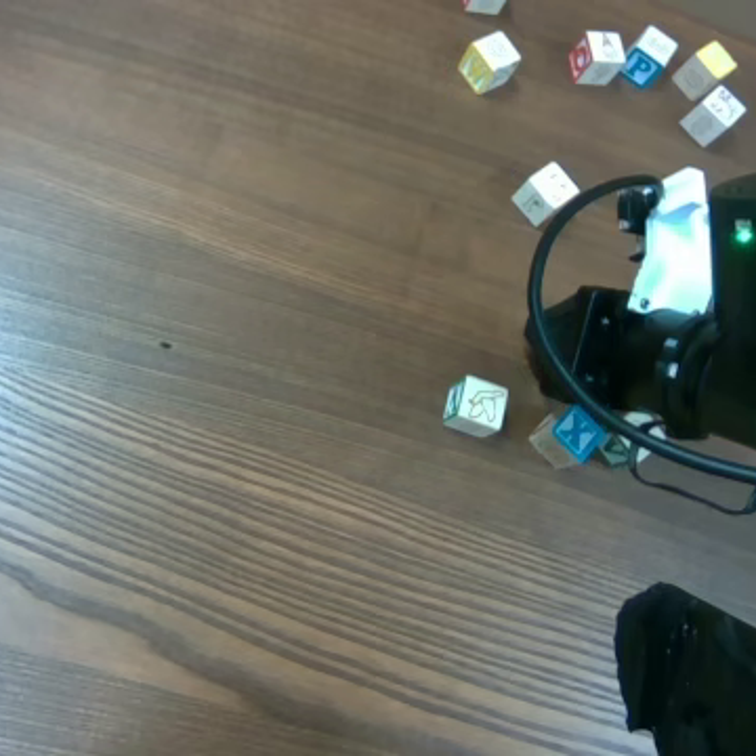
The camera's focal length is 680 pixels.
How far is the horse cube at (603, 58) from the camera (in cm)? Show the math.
Actual span ≈ 4.2 cm
Edge pixels: (570, 58), (624, 58)
Span in pixels = 624 - 570 = 54 px
Distance from the camera = focal length · actual span / span in pixels = 680 · 4.2 / 54 = 52.9 cm
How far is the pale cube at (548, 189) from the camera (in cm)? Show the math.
Actual span ≈ 3.9 cm
Edge pixels: (524, 210), (567, 174)
Span in pixels = √((567 - 524)² + (210 - 174)²) = 56 px
Distance from the camera = focal length · actual span / span in pixels = 680 · 3.9 / 56 = 47.4 cm
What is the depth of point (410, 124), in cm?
52.6
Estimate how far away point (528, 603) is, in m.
0.440
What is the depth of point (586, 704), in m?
0.429
